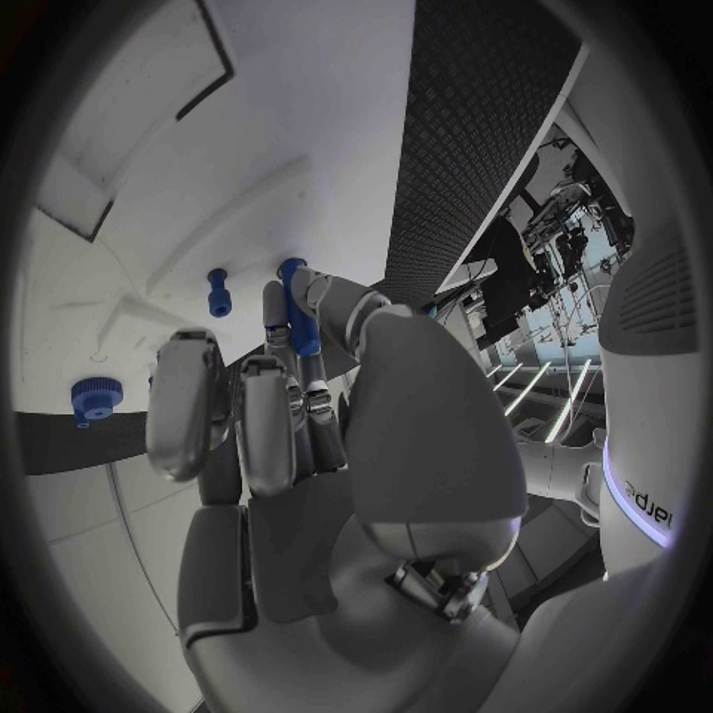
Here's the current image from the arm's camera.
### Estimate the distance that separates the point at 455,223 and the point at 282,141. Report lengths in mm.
Approximately 203 mm.

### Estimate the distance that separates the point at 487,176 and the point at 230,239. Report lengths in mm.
Approximately 209 mm.

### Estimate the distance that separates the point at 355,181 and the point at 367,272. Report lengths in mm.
Approximately 106 mm.

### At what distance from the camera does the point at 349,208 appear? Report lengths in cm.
Around 11.5 cm.

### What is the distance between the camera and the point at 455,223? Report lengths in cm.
It's about 19.3 cm away.

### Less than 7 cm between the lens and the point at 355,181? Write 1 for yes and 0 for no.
0

